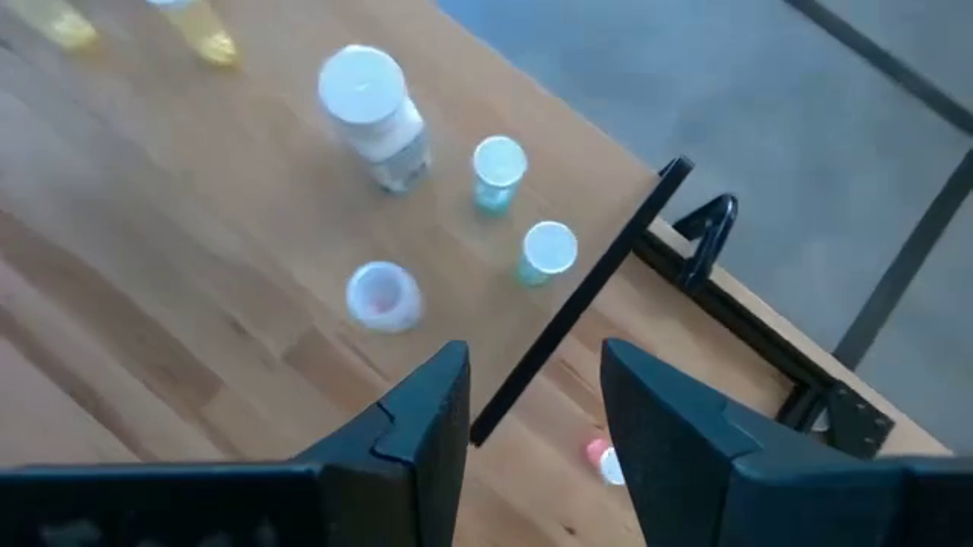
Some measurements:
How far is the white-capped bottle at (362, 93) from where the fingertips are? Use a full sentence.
The white-capped bottle at (362, 93) sits 17.0 centimeters from the gripper's fingertips.
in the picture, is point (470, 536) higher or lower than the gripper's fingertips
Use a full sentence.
Point (470, 536) is lower in the picture.
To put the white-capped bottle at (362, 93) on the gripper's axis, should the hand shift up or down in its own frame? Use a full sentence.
In gripper coordinates, pointing straight at the white-capped bottle at (362, 93) requires the gripper to move up.
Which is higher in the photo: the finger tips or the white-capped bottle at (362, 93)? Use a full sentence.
The white-capped bottle at (362, 93) is higher in the photo.
